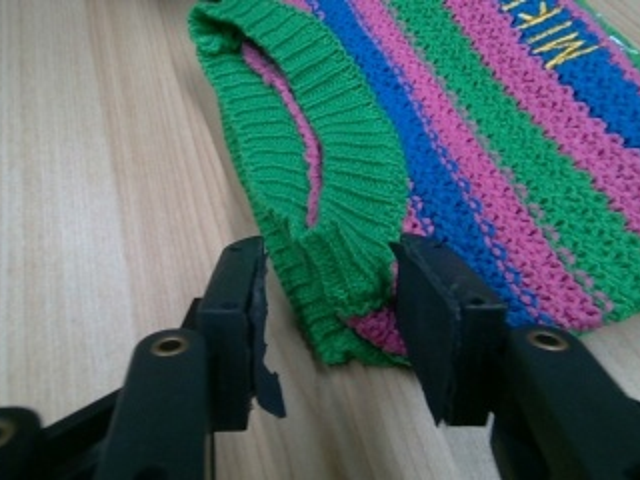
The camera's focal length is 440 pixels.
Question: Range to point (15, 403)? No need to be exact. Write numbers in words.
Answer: one hundred ten millimetres

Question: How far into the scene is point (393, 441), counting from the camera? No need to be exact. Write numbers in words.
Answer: one hundred nine millimetres

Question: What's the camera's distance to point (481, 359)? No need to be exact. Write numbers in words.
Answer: seventy millimetres

